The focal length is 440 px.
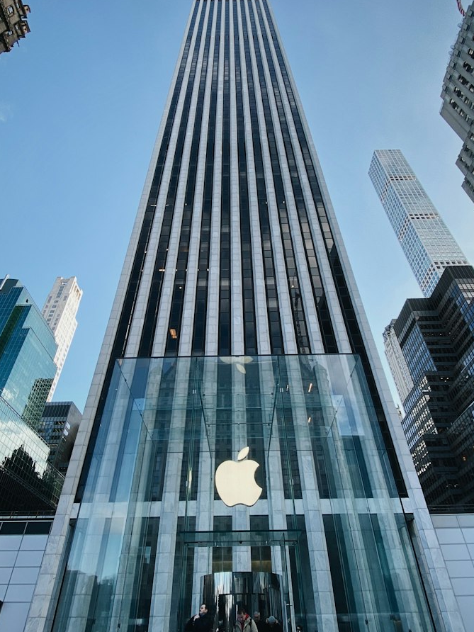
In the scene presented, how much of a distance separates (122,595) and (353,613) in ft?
23.0

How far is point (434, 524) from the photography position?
3088 cm

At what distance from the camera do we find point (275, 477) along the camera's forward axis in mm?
14085

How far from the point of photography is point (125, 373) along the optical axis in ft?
52.1

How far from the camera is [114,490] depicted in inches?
547

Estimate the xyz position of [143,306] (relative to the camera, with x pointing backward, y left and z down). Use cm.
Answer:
(-3938, 839, -81)

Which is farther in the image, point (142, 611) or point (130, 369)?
point (130, 369)

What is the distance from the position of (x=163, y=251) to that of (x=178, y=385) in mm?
30920

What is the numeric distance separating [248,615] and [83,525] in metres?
6.10

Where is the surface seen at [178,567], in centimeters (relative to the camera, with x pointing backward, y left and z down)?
(-1177, 158, 687)

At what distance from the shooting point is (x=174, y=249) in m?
44.5

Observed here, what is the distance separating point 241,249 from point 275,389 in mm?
30677

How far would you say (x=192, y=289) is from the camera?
133 feet

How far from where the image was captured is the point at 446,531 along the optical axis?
3033 centimetres

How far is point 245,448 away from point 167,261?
1232 inches

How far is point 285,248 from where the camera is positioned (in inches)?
1759

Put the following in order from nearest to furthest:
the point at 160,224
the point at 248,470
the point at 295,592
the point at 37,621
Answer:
the point at 295,592, the point at 248,470, the point at 37,621, the point at 160,224

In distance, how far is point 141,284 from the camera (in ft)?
135

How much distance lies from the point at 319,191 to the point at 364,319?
19.3 metres

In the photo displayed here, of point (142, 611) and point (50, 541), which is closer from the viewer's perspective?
point (142, 611)

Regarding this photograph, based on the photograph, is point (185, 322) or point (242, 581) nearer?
point (242, 581)

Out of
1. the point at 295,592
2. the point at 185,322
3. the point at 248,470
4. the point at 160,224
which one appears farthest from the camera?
the point at 160,224

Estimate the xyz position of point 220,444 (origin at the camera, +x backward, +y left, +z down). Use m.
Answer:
(-14.46, 0.54, 4.28)
